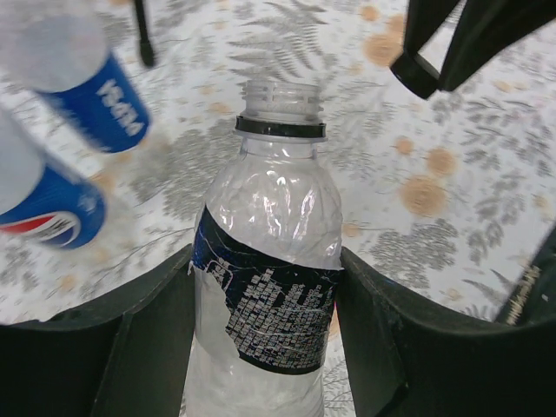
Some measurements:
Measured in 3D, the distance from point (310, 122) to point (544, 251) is 0.319 m.
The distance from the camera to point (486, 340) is 0.043 m.
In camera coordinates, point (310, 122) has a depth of 0.106 m.
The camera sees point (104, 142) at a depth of 0.247 m.
